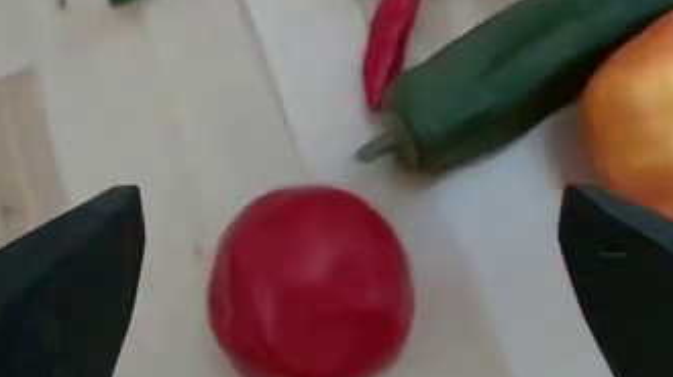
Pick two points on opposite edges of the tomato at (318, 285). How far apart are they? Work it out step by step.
True size ≈ 6.3 cm
Opposite edges: (220, 346), (396, 238)
Size in the image = sqrt((396 - 220)^2 + (346 - 238)^2) = 206 px
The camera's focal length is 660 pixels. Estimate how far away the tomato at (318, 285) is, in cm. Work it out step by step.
Depth = focal length * true size / size in the image = 660 * 6.3 / 206 = 20.2 cm
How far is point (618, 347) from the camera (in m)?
0.090
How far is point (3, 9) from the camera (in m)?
0.297
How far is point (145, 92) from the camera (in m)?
0.277
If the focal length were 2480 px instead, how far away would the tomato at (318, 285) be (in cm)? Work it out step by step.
Depth = focal length * true size / size in the image = 2480 * 6.3 / 206 = 75.8 cm
